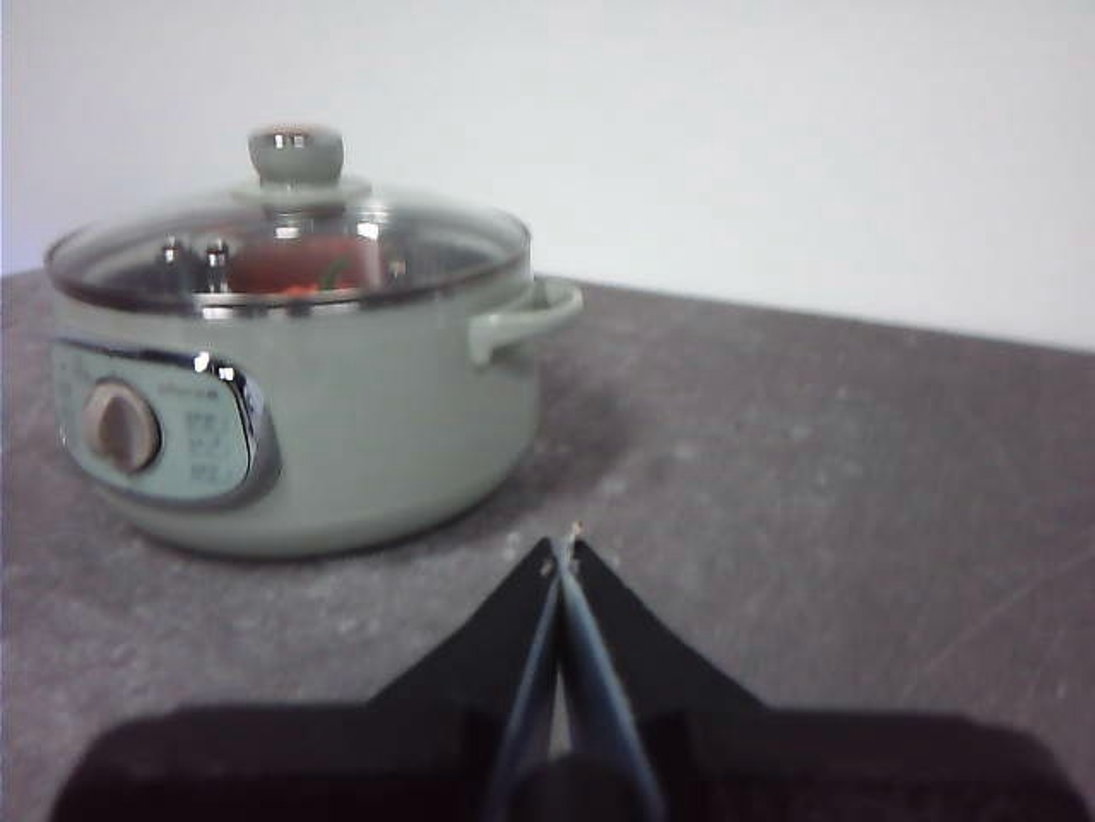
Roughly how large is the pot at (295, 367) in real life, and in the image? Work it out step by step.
Physical size ≈ 24.8 cm
Opposite edges: (84, 471), (526, 230)
Size in pixels = √((526 − 84)² + (471 − 230)²) = 503 px
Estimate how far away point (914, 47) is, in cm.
63.9
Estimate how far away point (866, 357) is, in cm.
64.9
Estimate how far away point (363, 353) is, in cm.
33.8
